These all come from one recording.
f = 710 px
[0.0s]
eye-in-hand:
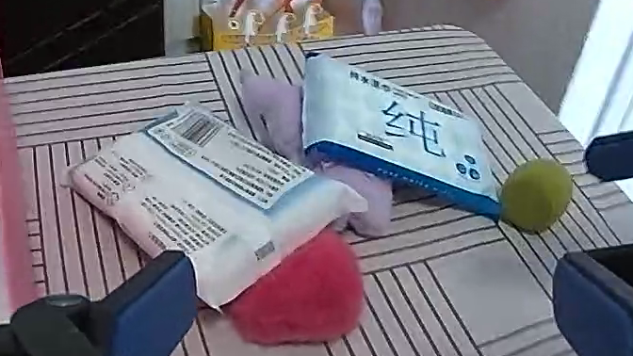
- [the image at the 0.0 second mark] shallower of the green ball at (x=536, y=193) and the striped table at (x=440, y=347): The striped table
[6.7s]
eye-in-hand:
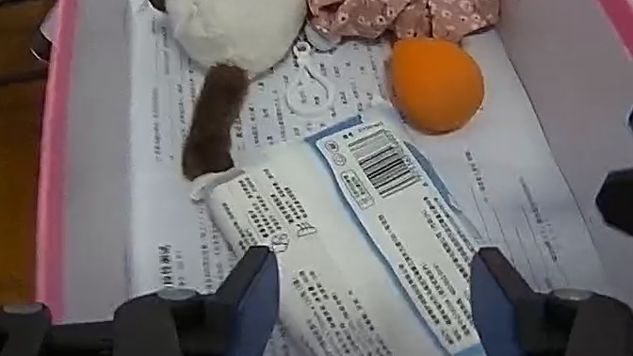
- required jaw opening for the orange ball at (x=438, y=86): 4.4 cm
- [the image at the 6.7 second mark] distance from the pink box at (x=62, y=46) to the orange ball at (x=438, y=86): 16.6 cm
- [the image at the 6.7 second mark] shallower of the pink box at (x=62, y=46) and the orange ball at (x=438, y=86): The pink box
